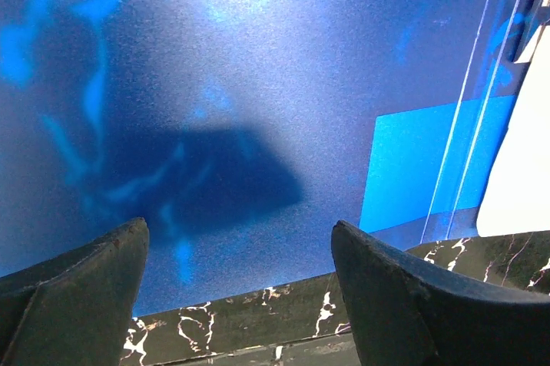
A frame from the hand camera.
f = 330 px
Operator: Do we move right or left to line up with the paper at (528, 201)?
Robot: Right.
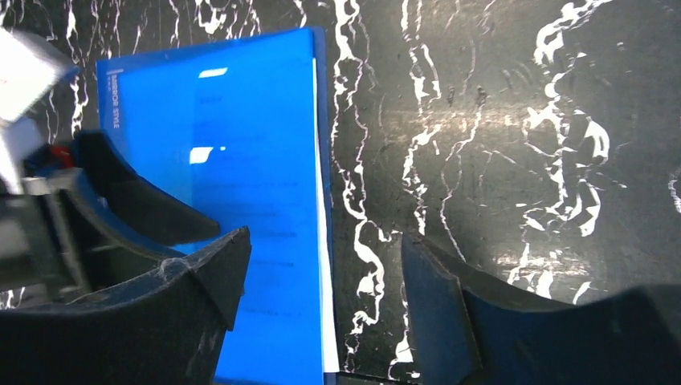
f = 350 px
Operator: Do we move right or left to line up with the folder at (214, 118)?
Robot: Left.
